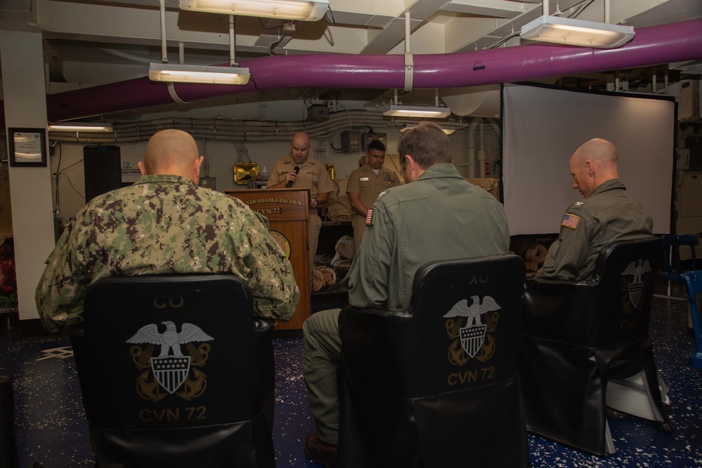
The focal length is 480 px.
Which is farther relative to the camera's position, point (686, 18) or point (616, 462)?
point (686, 18)

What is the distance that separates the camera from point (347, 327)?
1760 mm

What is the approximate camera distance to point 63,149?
25.5ft

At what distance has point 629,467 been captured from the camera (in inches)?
83.4

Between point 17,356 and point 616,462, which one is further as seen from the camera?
point 17,356

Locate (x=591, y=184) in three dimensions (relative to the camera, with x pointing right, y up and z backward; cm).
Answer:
(128, 26, -255)

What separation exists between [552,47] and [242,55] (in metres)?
4.04

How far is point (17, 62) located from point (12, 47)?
0.14 m

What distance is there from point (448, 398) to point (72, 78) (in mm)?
7496

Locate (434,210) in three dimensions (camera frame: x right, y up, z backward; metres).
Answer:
(0.29, 0.08, -1.65)

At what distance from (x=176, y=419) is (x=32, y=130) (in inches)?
172

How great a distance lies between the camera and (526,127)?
5.65 meters

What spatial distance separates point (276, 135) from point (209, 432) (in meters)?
7.32

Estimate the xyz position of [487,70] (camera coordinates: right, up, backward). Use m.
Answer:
(1.32, 1.58, -4.64)

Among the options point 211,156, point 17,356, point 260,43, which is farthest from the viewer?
point 211,156

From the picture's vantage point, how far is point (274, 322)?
1.59 meters

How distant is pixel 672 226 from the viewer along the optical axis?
6.72m

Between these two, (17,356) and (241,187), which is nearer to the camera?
(17,356)

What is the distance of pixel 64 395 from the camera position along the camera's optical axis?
9.96 feet

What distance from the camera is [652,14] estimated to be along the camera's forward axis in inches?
171

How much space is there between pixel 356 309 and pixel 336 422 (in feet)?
2.37

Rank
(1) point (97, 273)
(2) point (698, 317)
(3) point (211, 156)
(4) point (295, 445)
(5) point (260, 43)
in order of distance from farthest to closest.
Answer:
1. (3) point (211, 156)
2. (5) point (260, 43)
3. (4) point (295, 445)
4. (2) point (698, 317)
5. (1) point (97, 273)

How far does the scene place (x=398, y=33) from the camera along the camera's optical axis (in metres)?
5.09
